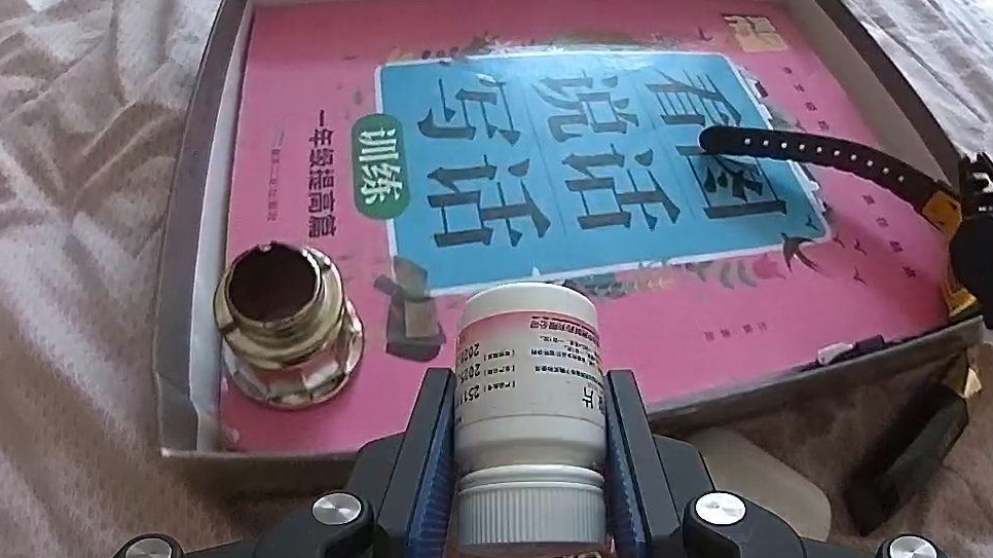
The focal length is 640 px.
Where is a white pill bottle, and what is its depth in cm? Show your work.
Pixel: (528, 402)
Edges: (455, 420), (606, 419)
Size in pixels = sqrt((606 - 455)^2 + (420 - 419)^2) = 151 px
Physical size: about 2.5 cm
Depth = focal length * physical size / size in pixels = 640 * 2.5 / 151 = 10.6 cm
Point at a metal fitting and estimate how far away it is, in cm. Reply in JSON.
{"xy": [284, 327], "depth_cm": 14.9}
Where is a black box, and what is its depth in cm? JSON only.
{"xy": [905, 449], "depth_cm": 17.9}
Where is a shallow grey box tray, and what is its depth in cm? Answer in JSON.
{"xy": [186, 219], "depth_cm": 17.6}
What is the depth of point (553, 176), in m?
0.233
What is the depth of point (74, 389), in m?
0.149
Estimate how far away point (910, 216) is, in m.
0.248
